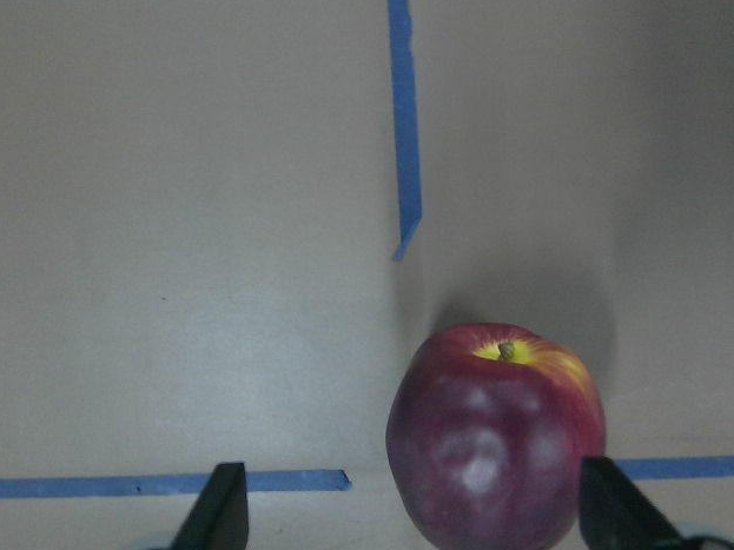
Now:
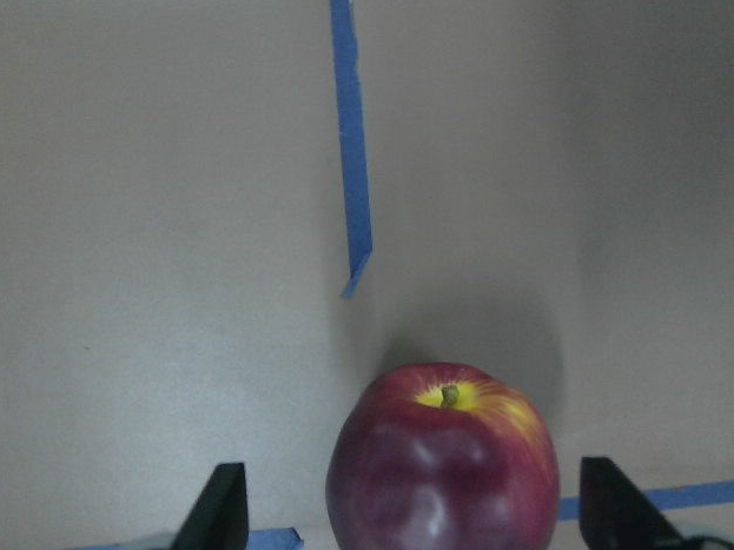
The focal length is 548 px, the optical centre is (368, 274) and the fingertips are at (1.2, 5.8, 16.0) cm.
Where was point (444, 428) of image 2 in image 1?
[504, 378]
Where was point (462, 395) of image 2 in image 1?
[518, 350]
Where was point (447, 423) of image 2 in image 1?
[506, 374]
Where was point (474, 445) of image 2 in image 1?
[532, 395]
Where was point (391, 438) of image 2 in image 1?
[454, 387]
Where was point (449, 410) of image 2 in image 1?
[507, 363]
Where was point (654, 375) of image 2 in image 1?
[701, 346]
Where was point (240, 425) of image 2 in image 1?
[297, 374]
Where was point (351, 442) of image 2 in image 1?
[413, 390]
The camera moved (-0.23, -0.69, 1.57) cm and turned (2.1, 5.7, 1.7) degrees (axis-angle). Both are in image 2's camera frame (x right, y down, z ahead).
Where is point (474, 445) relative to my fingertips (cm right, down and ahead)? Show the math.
In image 1: (532, 395)
Lens distortion: small
Corrected for the turn = (532, 395) rotated by (-2.1, -5.7, -1.7) degrees = (479, 409)
Parallax in y = 409 - 445 = -36 px
Pixels from centre = 409 - 274 = 135 px
Depth = (focal length * move down - pixels from centre * move ahead) / parallax = (548 * (-0.69) - 135 * 1.57) / (-36) = (-378.12 - 211.95) / (-36) = -590.07 / (-36) = 16.4 cm
Right of the camera = (x - centre x) * depth / focal length = (474 - 368) * 16.4 / 548 = 3.2 cm
Down from the camera = (y - centre y) * depth / focal length = (445 - 274) * 16.4 / 548 = 5.1 cm
From the fingertips = (right, down, depth) - fingertips = (3.2, 5.1, 16.4) - (1.2, 5.8, 16.0) = (2.0, -0.7, 0.4) cm
Between the fingers? yes
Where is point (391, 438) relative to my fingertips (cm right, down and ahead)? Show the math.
In image 1: (454, 387)
Lens distortion: small
Corrected for the turn = (454, 387) rotated by (-2.1, -5.7, -1.7) degrees = (403, 405)
Parallax in y = 405 - 438 = -33 px
Pixels from centre = 405 - 274 = 131 px
Depth = (focal length * move down - pixels from centre * move ahead) / parallax = (548 * (-0.69) - 131 * 1.57) / (-33) = (-378.12 - 205.67) / (-33) = -583.79 / (-33) = 17.7 cm
Right of the camera = (x - centre x) * depth / focal length = (391 - 368) * 17.7 / 548 = 0.7 cm
Down from the camera = (y - centre y) * depth / focal length = (438 - 274) * 17.7 / 548 = 5.3 cm
From the fingertips = (right, down, depth) - fingertips = (0.7, 5.3, 17.7) - (1.2, 5.8, 16.0) = (-0.5, -0.5, 1.7) cm
Between the fingers? no
